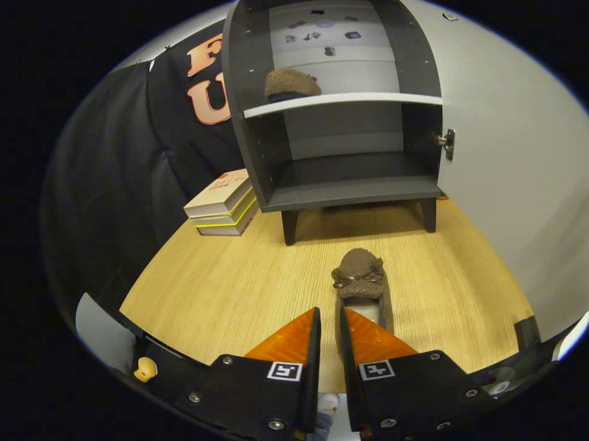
pixel (331, 125) distance from lens - 0.483 metres
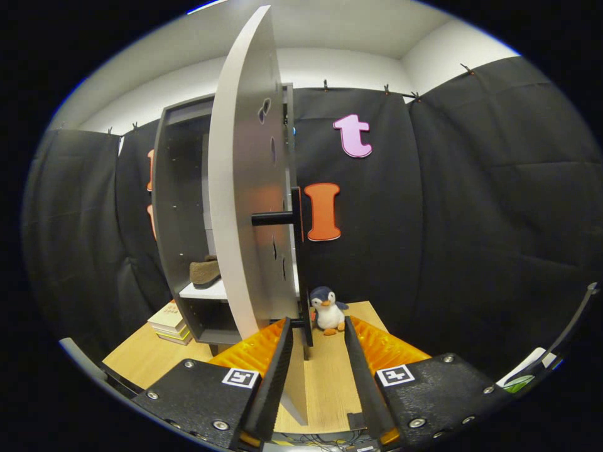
the shoe cabinet at (178, 206) distance from lens - 0.538 metres
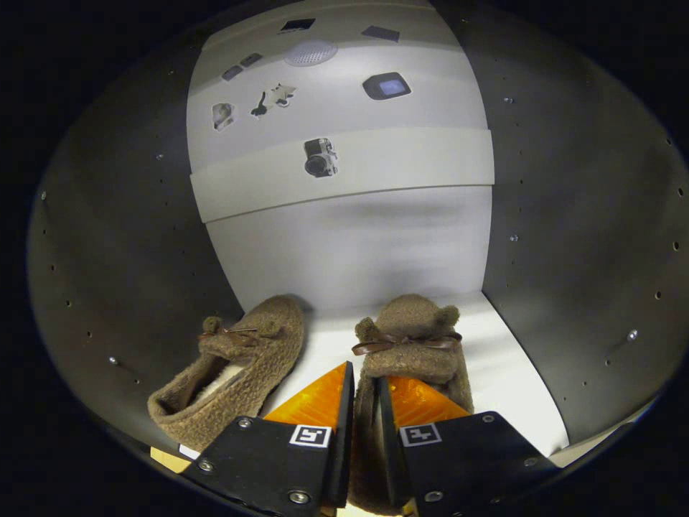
pixel (488, 380) distance from lens - 0.147 metres
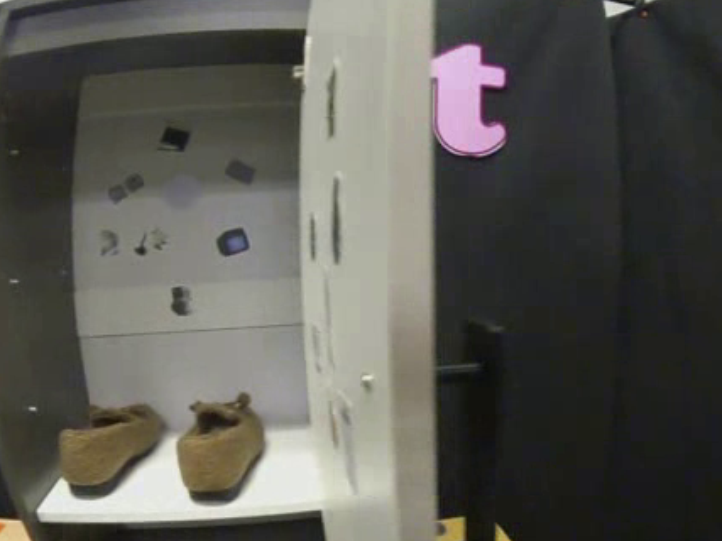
the shoe cabinet at (27, 271) distance from lens - 0.565 metres
